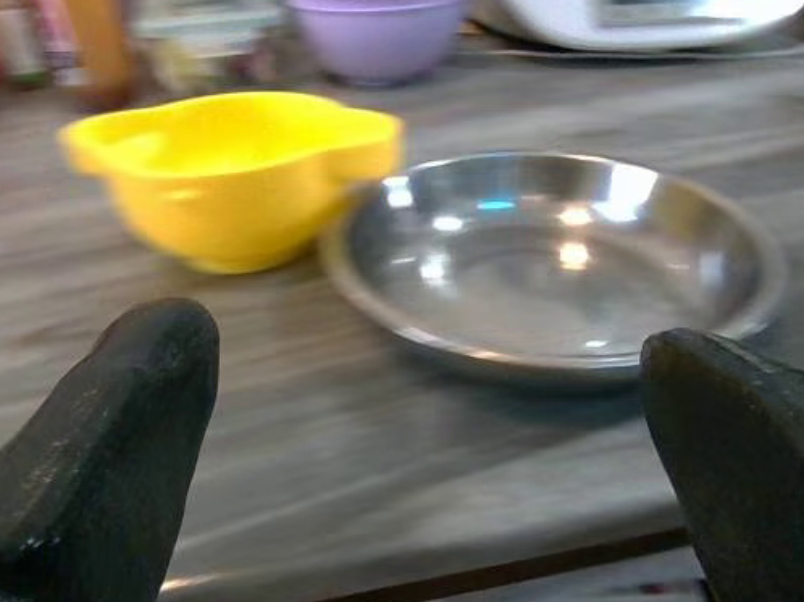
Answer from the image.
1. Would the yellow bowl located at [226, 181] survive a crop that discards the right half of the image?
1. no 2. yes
2. yes
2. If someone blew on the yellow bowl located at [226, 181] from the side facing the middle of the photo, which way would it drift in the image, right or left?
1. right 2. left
2. left
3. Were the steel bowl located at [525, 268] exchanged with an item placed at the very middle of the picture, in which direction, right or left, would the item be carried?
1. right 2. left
1. right
